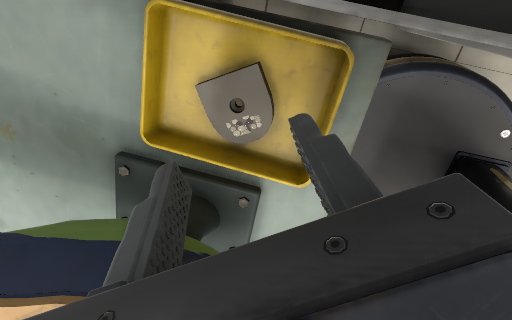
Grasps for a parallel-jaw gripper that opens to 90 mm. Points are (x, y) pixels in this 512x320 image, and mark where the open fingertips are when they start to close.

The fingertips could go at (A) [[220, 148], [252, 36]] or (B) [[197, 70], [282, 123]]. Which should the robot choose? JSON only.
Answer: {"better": "B", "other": "blocked"}

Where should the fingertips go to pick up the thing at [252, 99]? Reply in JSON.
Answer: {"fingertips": [[199, 114], [284, 99]]}

